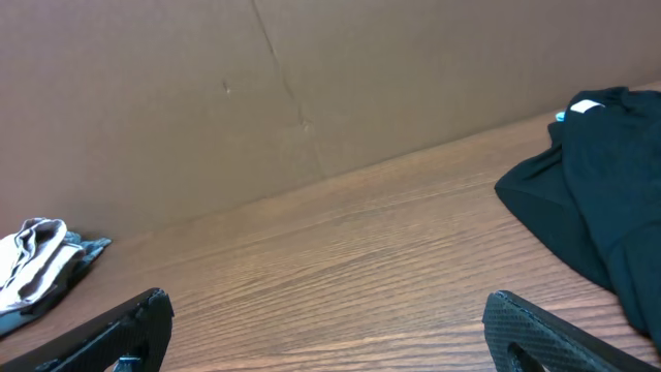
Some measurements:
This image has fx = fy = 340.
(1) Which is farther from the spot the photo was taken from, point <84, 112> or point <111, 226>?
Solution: point <111, 226>
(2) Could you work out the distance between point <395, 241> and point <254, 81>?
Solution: 35.4 cm
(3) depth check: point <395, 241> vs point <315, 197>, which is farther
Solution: point <315, 197>
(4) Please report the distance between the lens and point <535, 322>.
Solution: 7.3 cm
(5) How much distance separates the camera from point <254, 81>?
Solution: 56.4 cm
